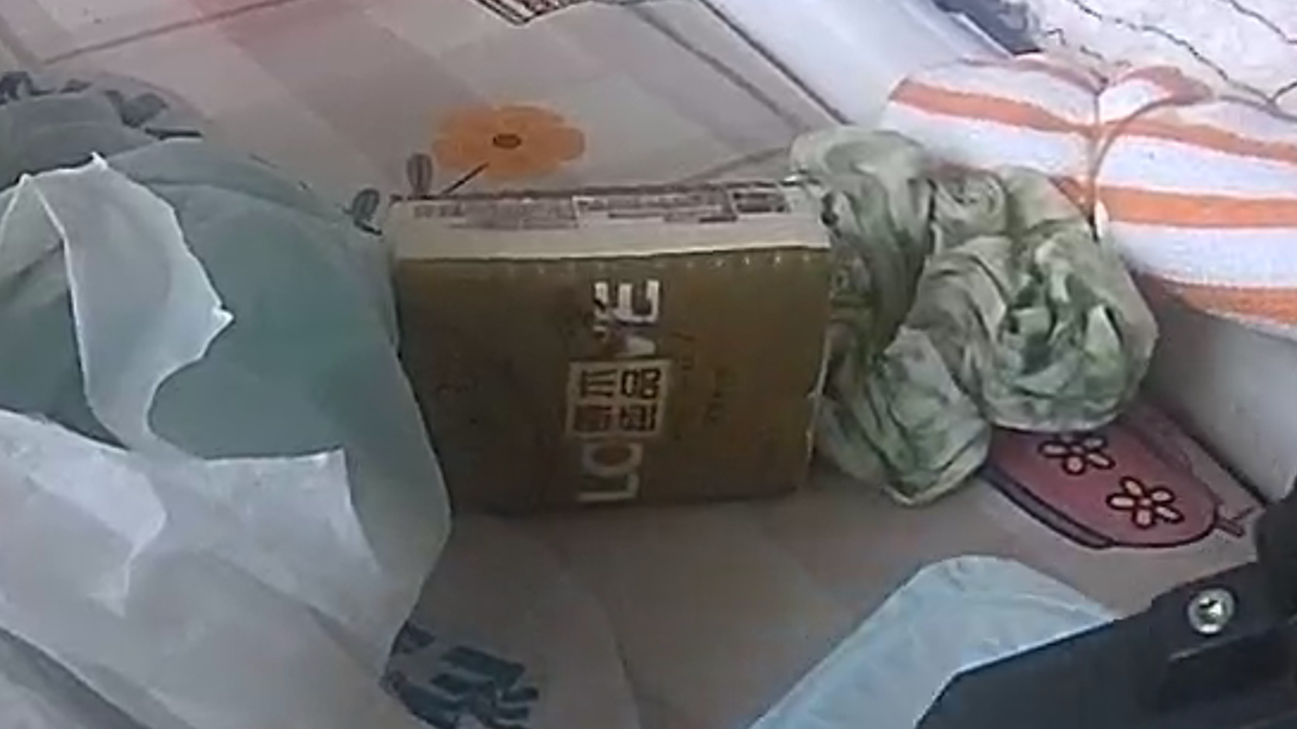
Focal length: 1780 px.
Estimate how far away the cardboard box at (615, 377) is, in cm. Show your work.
True size ≈ 5.5 cm
Edge pixels: (605, 192), (623, 503)
Size in pixels = √((623 − 605)² + (503 − 192)²) = 312 px
Depth = focal length × true size ÷ size in pixels = 1780 × 5.5 ÷ 312 = 31.4 cm
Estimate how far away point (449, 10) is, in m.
0.458
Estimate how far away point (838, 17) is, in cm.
45.8
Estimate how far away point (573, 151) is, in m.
0.407
